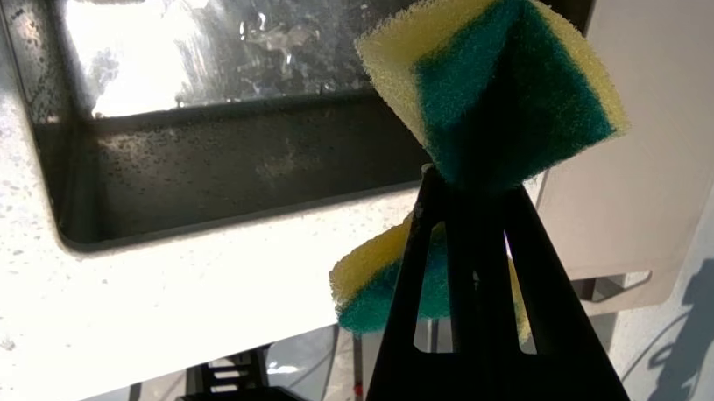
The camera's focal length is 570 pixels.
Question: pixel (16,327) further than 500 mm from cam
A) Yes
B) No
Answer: B) No

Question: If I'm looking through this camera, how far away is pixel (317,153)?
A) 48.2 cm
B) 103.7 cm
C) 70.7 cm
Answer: A) 48.2 cm

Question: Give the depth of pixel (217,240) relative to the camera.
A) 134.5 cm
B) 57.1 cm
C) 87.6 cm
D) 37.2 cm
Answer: D) 37.2 cm

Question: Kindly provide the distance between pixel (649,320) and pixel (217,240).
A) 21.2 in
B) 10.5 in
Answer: A) 21.2 in

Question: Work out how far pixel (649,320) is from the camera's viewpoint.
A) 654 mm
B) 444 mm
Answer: A) 654 mm

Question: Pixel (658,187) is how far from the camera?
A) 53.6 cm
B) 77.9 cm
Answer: A) 53.6 cm

